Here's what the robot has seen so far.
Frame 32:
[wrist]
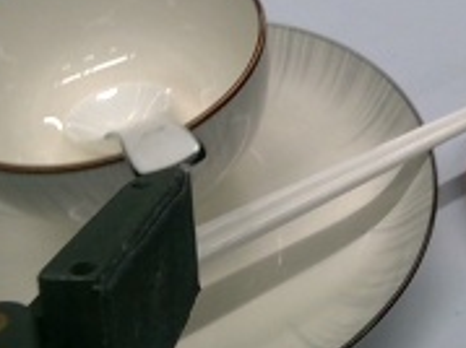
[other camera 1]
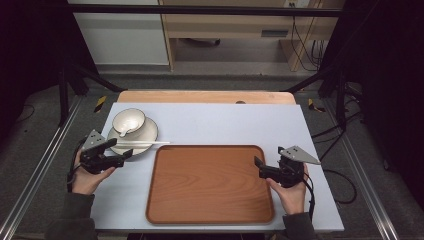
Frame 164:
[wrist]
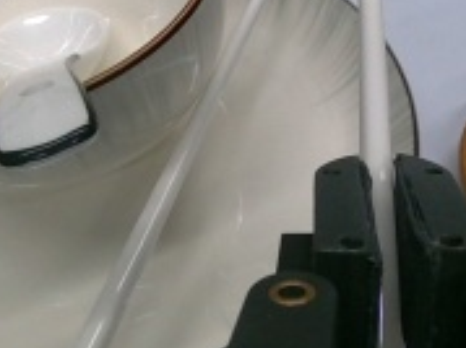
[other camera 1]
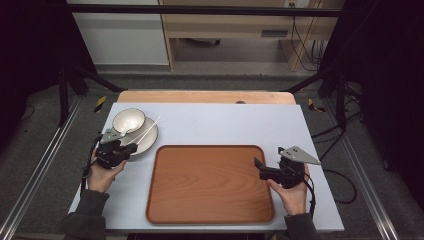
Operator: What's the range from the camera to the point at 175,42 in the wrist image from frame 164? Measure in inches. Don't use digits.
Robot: Five inches
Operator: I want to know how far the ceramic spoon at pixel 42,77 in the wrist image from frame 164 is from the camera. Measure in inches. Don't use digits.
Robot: Five inches
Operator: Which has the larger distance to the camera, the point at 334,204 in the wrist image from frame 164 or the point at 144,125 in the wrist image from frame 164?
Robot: The point at 144,125 in the wrist image from frame 164
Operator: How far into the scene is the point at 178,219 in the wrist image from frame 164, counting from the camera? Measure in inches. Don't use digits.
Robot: Seven inches
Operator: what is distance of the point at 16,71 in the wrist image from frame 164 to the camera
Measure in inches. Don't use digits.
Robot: Eight inches
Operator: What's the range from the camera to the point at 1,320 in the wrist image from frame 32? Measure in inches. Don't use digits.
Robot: Three inches
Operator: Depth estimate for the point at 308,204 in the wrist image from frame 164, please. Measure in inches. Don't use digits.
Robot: Seven inches
